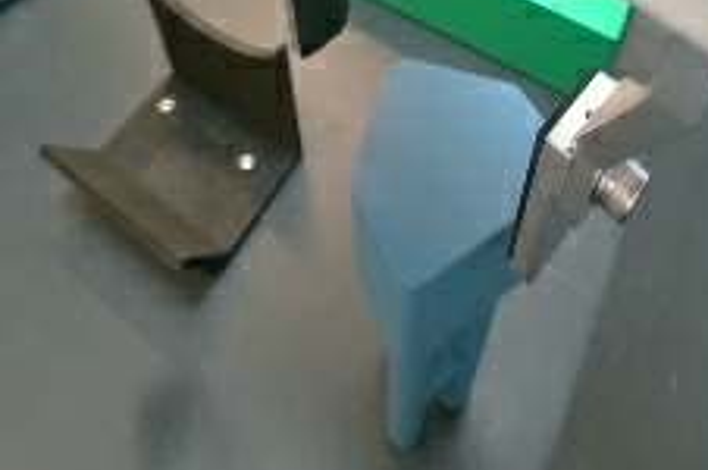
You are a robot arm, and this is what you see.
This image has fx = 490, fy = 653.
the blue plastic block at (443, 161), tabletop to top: 0.149 m
